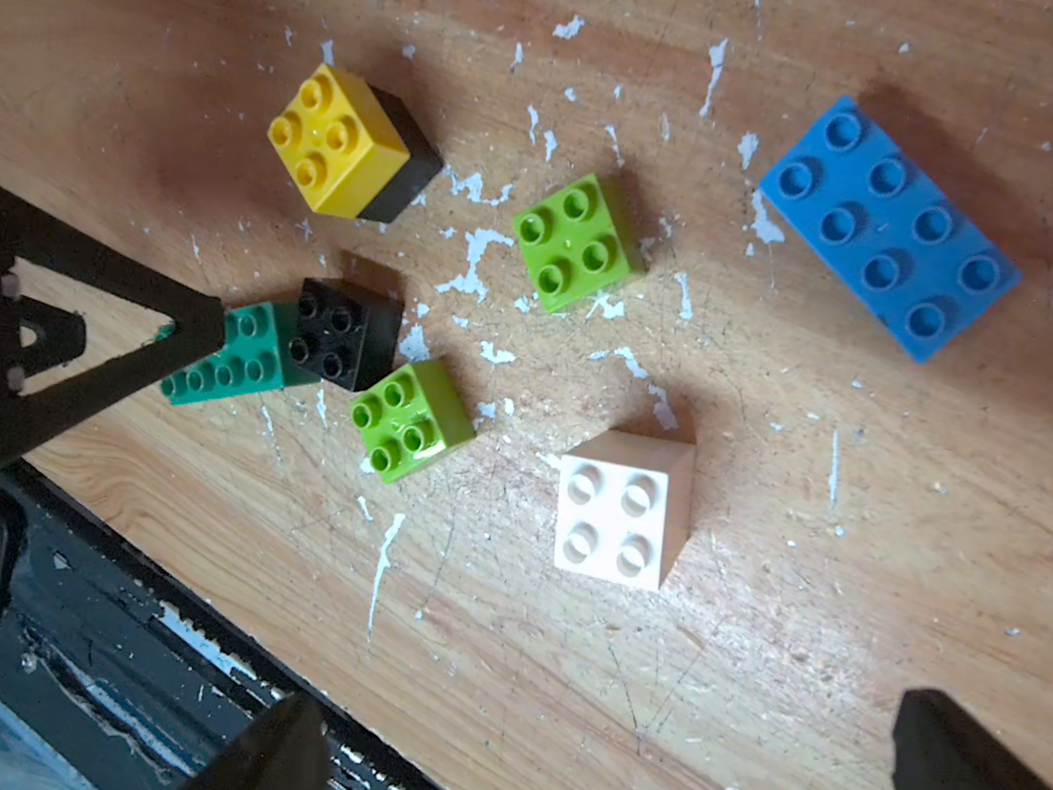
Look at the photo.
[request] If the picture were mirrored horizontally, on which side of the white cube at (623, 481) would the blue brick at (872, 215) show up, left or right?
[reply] left
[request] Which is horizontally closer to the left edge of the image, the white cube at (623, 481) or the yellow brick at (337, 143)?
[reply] the yellow brick
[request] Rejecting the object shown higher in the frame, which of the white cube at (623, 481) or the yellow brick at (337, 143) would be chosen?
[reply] the white cube
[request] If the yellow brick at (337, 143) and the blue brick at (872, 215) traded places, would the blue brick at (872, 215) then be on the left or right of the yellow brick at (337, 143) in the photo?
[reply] left
